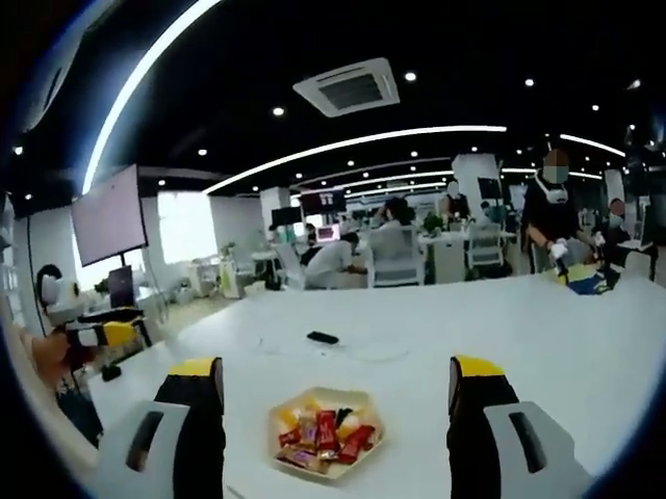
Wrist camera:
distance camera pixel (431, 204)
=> 435 cm
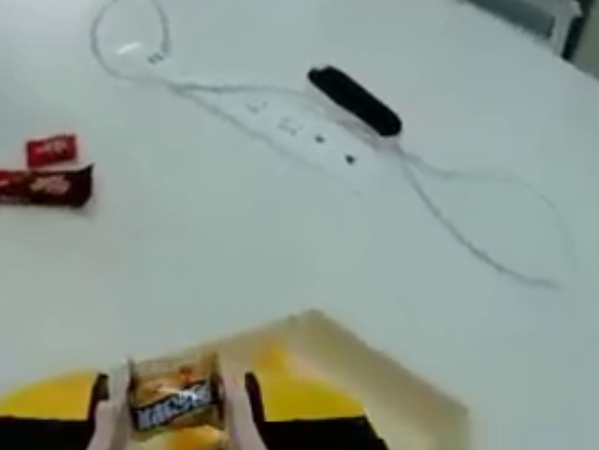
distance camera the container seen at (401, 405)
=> 25 cm
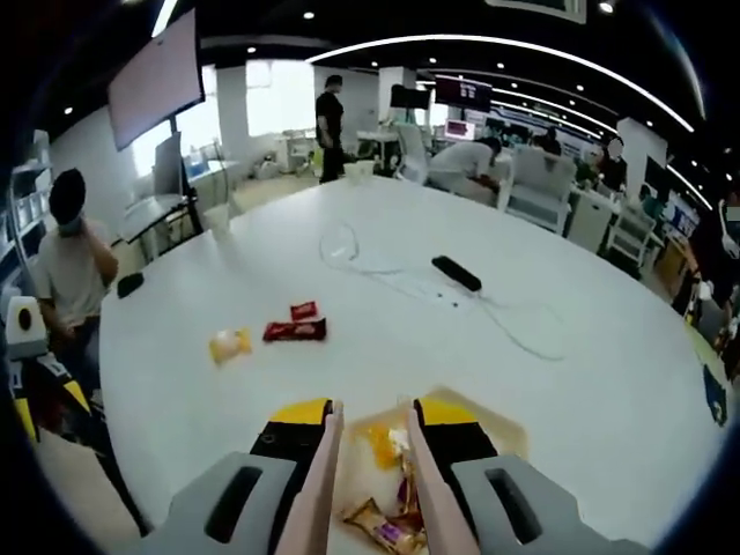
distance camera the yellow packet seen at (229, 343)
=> 31 cm
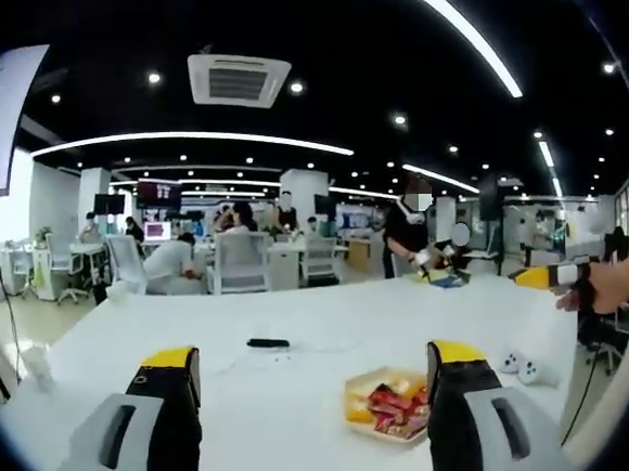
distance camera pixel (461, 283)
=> 119 cm
